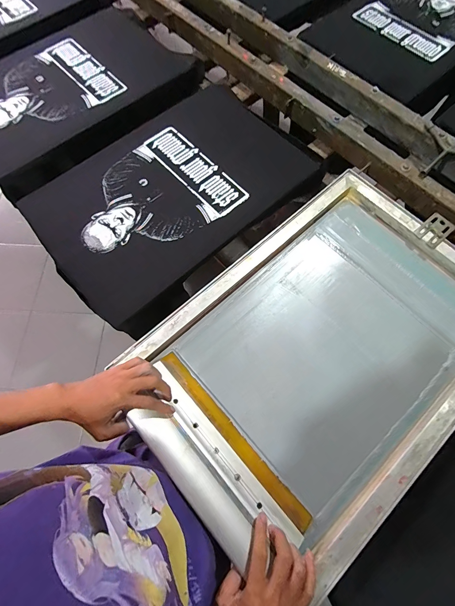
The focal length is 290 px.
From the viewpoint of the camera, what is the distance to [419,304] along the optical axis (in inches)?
22.42

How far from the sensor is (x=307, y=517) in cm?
44.8

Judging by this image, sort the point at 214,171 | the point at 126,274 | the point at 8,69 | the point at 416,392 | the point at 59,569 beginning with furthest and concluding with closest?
1. the point at 8,69
2. the point at 214,171
3. the point at 126,274
4. the point at 416,392
5. the point at 59,569

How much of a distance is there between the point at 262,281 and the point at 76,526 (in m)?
0.463

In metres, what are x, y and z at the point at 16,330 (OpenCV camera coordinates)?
(-1.165, 0.150, 1.605)

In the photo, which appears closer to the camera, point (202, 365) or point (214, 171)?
point (202, 365)

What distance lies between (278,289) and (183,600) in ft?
1.549

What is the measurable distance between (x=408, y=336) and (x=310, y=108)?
0.584 meters

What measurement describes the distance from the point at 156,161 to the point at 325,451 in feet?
2.340

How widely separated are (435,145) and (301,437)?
28.57 inches

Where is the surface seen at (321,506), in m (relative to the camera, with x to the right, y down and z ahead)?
(0.149, 0.322, 0.459)

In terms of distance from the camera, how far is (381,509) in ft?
1.429

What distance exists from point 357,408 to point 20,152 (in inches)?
37.23

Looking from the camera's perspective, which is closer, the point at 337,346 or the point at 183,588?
the point at 183,588

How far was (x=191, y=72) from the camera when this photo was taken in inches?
32.28

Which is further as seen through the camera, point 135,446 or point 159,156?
point 159,156

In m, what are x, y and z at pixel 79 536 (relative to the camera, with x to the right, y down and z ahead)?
(-0.130, 0.206, 0.256)

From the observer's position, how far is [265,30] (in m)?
0.802

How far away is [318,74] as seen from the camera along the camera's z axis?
0.782m

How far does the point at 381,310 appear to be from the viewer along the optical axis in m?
0.567

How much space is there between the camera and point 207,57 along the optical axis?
85.3 cm

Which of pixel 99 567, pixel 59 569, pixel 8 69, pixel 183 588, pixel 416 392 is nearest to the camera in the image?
pixel 59 569

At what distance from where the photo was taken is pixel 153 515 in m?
0.369
